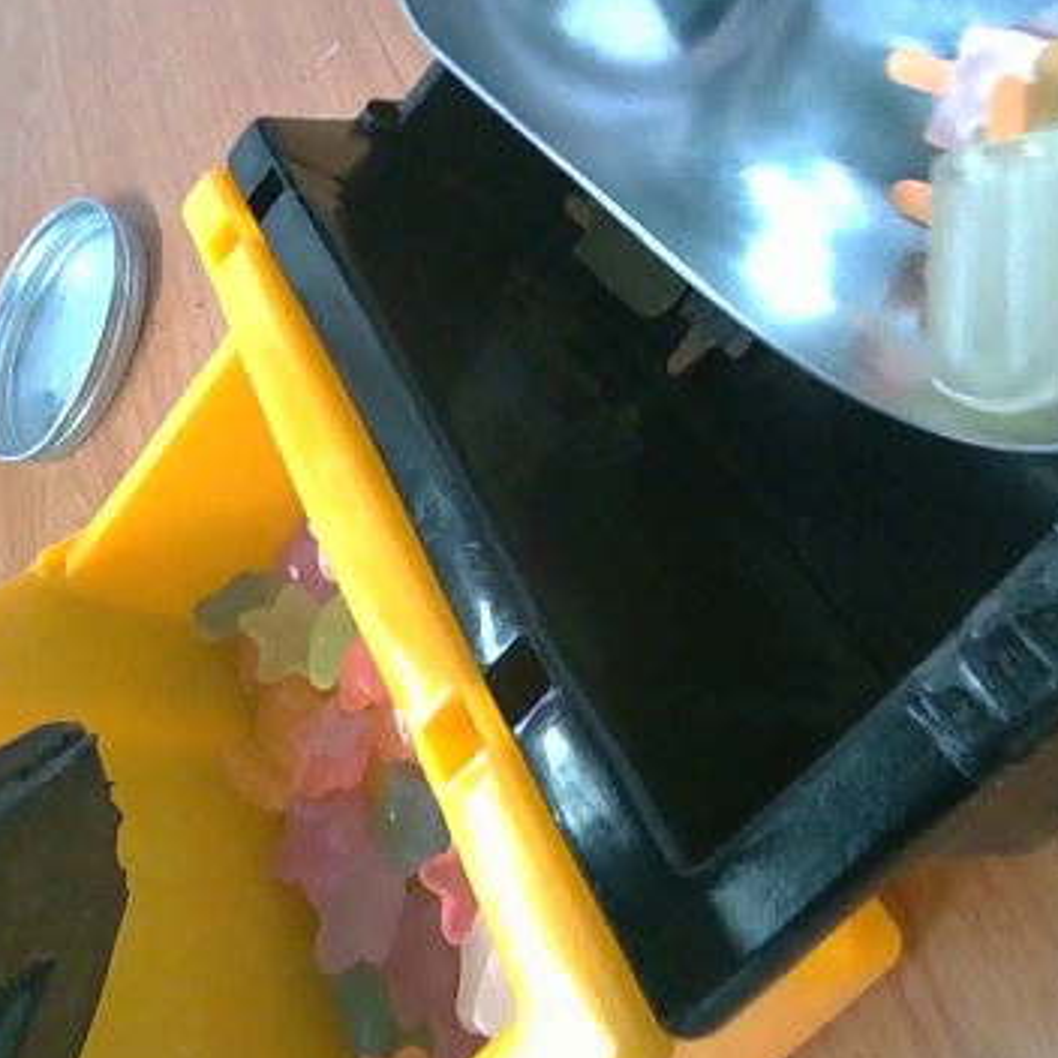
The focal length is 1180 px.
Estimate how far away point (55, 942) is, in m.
0.084
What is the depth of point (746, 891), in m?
0.093
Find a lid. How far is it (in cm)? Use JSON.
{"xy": [64, 320], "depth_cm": 37.9}
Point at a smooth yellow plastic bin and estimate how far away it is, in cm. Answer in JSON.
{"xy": [217, 1005], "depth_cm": 19.8}
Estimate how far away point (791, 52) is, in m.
0.139
